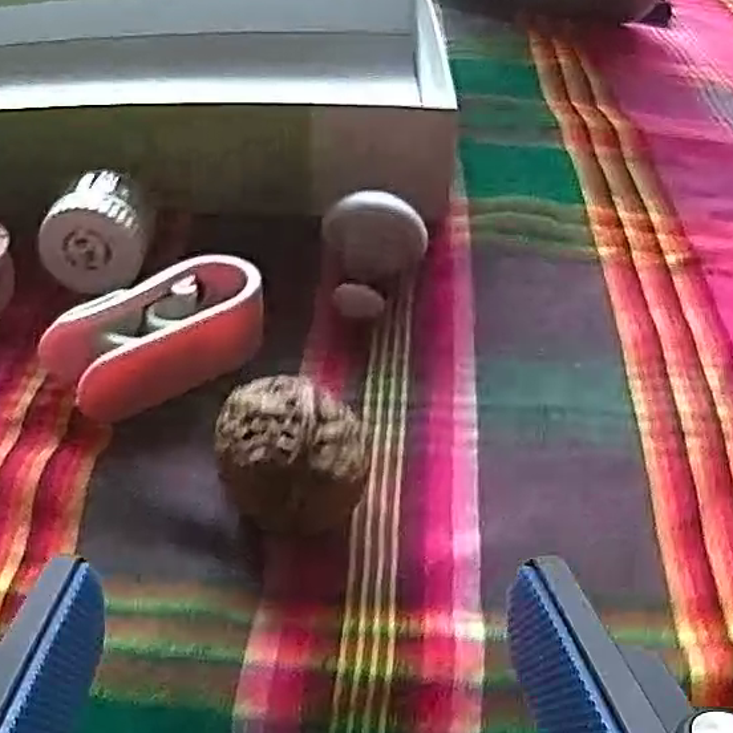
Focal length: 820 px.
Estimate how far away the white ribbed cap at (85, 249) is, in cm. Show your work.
True size ≈ 3.1 cm
Endpoints: (55, 280), (143, 192)
Apparent size = √((143 - 55)² + (280 - 192)²) = 124 px
Distance = focal length × true size / apparent size = 820 × 3.1 / 124 = 20.5 cm
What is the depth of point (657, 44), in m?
0.34
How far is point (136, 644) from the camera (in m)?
0.13
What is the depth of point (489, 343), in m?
0.19
